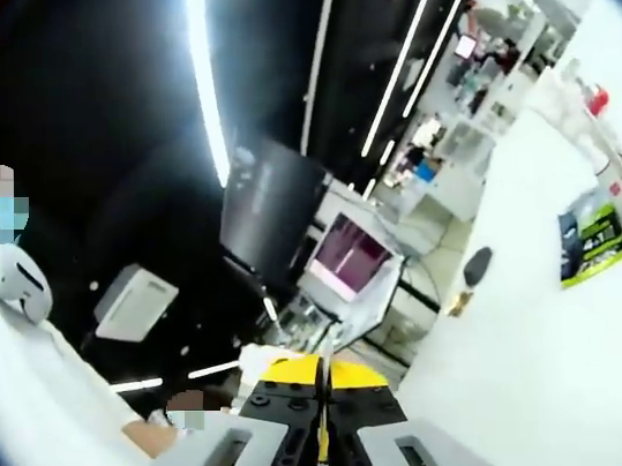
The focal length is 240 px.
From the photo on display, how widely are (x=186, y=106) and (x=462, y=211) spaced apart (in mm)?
3120

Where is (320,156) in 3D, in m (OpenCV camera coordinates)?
(0.161, -1.398, 4.303)

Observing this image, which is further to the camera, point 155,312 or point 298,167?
point 155,312

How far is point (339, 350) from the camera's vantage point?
26.94 inches

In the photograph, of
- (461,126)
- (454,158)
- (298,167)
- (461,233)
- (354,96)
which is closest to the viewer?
(298,167)

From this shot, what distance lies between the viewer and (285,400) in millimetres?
67

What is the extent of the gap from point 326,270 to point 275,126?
8.571 ft

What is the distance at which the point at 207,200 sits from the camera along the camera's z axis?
2.75 m

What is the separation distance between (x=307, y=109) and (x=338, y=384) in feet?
11.60

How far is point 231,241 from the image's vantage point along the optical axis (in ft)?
3.45

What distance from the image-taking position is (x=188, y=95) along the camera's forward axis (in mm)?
1715

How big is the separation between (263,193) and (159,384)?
15.278ft

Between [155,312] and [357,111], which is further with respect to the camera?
[357,111]

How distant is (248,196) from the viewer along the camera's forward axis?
82.9 cm

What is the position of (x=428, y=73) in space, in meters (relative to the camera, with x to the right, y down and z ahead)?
(2.514, -3.563, 4.073)

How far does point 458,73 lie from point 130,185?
5526 millimetres

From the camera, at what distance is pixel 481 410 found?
18.3 cm

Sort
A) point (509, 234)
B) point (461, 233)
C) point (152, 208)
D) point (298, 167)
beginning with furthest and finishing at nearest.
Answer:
1. point (461, 233)
2. point (152, 208)
3. point (298, 167)
4. point (509, 234)

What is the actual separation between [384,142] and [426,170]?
290.1 cm

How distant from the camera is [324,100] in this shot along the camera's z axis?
327.7 centimetres

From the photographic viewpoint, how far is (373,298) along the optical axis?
0.71 metres

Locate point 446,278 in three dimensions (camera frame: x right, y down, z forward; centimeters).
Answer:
(144.6, 47.7, 230.9)

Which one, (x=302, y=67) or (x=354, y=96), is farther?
(x=354, y=96)
